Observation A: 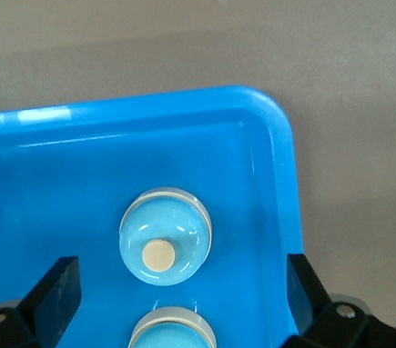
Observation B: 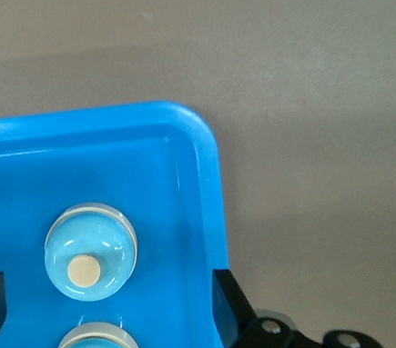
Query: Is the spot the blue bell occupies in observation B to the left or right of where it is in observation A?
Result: left
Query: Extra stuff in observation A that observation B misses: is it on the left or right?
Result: left
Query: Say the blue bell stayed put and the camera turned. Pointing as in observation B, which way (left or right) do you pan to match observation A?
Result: left
